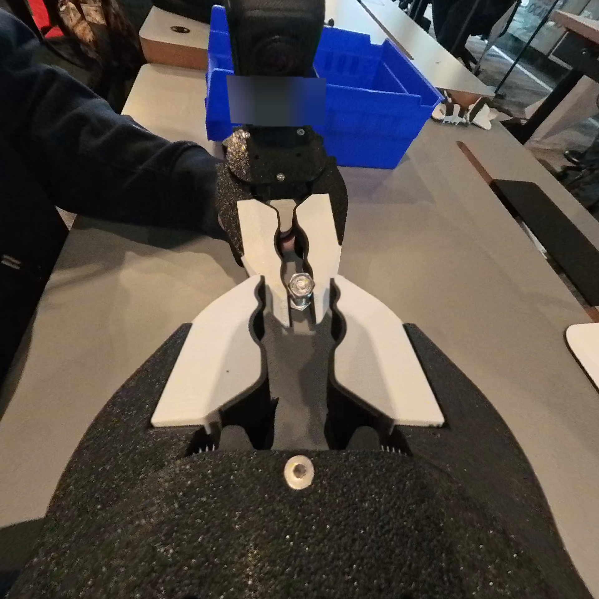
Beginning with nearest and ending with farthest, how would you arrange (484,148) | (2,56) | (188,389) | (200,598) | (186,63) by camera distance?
(200,598)
(188,389)
(2,56)
(186,63)
(484,148)

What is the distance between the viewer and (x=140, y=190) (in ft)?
0.786

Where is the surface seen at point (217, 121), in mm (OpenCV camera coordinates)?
(-100, -218, 307)

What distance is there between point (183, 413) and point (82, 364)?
0.622 ft

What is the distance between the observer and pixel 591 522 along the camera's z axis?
193mm

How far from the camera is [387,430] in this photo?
6.1cm

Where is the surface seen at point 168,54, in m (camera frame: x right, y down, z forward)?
(-0.236, -0.440, 0.451)

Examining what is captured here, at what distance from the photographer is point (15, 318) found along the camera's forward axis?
19.2 cm

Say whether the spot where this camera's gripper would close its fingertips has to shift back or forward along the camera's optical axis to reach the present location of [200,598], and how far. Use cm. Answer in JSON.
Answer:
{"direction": "back", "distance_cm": 10.7}

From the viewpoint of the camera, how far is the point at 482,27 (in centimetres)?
234.3

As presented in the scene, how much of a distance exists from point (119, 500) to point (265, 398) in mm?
38

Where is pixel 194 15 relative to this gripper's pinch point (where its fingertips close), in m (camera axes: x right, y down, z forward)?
(-0.215, -0.574, 0.374)

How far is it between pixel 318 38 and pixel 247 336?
14.6 centimetres

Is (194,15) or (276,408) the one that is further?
(194,15)

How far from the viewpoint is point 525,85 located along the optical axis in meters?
3.167

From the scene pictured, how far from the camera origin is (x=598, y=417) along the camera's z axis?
0.787 feet

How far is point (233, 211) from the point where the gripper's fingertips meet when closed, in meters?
0.073

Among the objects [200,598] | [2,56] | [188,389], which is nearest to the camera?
[200,598]

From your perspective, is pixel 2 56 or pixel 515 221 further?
pixel 515 221

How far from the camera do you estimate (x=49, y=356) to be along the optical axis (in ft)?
0.627

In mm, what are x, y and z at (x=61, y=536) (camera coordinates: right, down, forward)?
(-41, 41, 44)

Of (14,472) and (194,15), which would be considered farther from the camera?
(194,15)

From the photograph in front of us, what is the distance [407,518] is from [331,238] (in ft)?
0.503

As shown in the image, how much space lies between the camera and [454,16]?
2.348 metres

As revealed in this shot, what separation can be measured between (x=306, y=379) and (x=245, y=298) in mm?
130

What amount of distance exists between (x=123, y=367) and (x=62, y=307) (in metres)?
0.079

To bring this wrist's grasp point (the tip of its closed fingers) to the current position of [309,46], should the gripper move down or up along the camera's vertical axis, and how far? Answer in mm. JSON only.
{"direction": "up", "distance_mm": 114}
